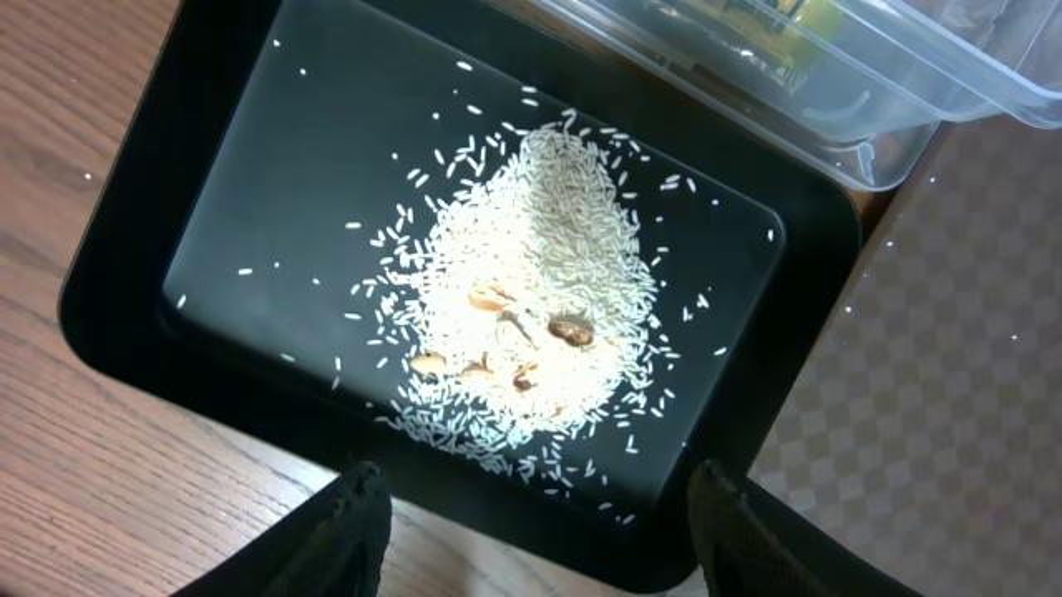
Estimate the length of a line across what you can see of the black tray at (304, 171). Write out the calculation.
Real span ≈ 27.3 cm
Edge pixels: (135, 122), (785, 393)
Apparent span = √((785 - 135)² + (393 - 122)²) = 704 px
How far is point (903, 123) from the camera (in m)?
0.21
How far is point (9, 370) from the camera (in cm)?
24.0
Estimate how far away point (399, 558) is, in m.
0.26
